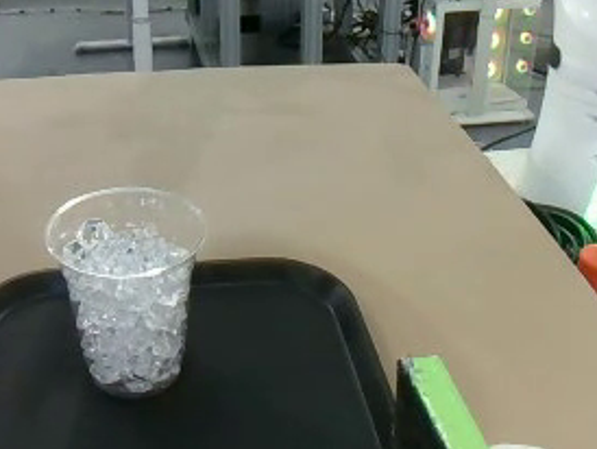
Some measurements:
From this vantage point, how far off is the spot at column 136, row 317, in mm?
422 millimeters from the camera.
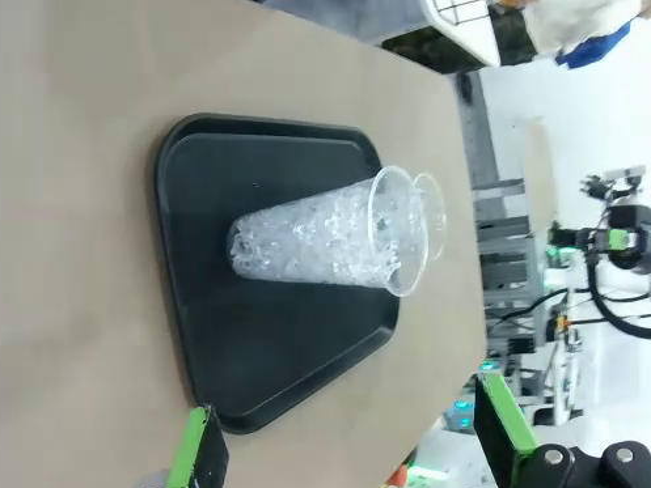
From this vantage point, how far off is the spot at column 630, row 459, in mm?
83 millimeters from the camera.
